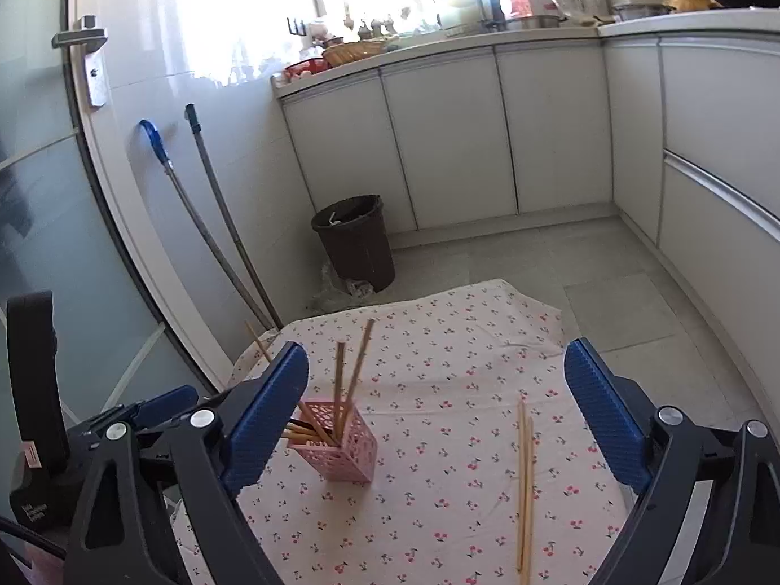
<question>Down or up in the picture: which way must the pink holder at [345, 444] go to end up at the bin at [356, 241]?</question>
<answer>up</answer>
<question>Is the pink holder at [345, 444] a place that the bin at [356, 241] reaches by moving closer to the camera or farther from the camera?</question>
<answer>closer</answer>
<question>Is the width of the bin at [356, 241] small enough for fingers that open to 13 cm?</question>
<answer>no</answer>
